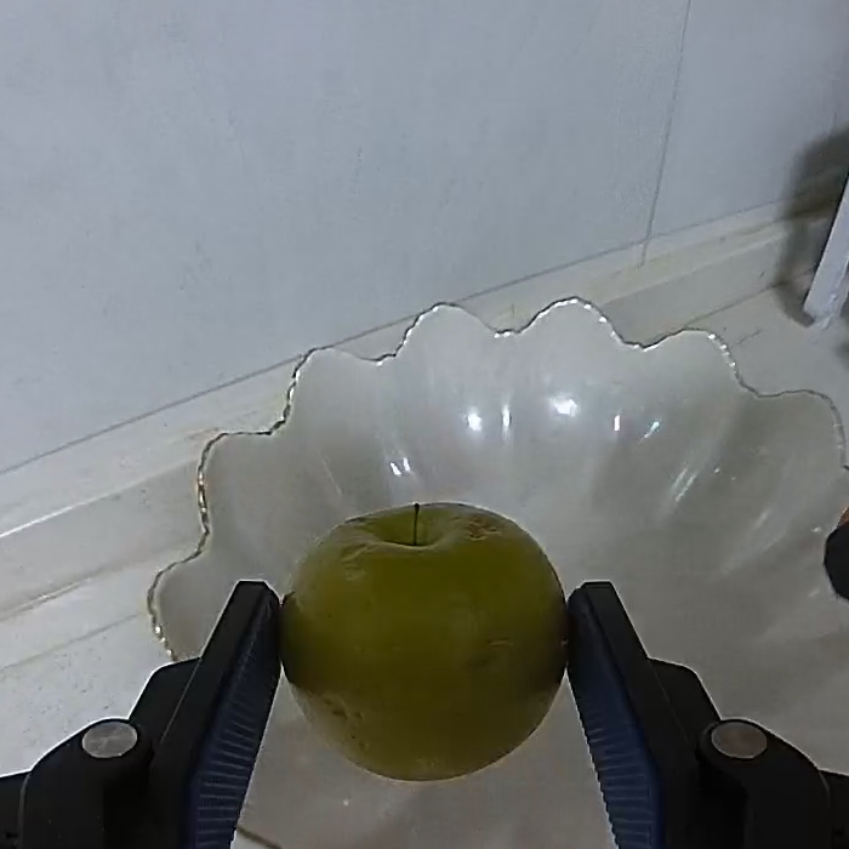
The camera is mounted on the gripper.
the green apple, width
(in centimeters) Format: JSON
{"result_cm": 4.4}

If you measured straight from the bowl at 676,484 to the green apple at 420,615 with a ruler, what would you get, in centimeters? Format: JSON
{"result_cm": 25.2}

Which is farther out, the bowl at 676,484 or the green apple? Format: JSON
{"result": "bowl"}

